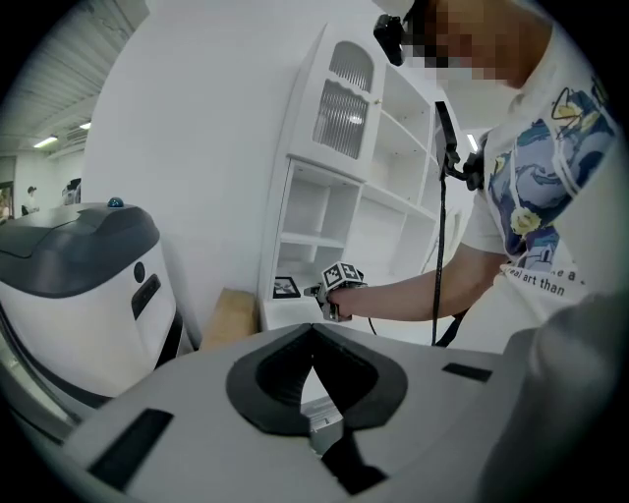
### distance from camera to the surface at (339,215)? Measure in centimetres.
60.2 cm

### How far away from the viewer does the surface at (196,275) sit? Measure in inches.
23.2 in

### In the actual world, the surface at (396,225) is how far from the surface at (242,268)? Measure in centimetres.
101.5 cm

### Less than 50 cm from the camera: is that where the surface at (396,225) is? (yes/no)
No

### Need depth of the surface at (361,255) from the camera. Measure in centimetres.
93.7 cm

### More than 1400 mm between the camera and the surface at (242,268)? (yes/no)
No

